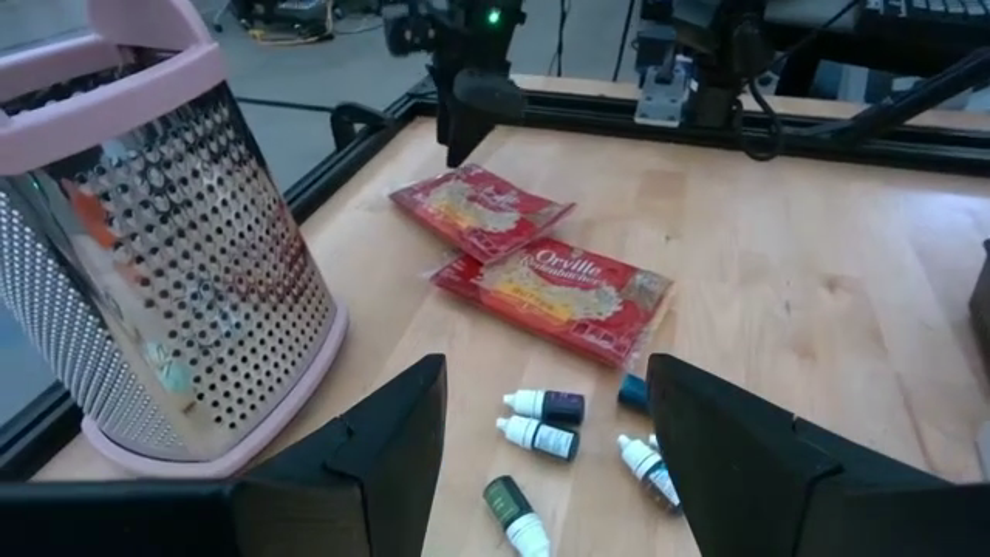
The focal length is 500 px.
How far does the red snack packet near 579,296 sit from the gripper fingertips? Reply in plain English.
Estimated at 10.4 inches.
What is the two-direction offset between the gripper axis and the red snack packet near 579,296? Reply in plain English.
You'd move 1.9 inches right and 3.1 inches down.
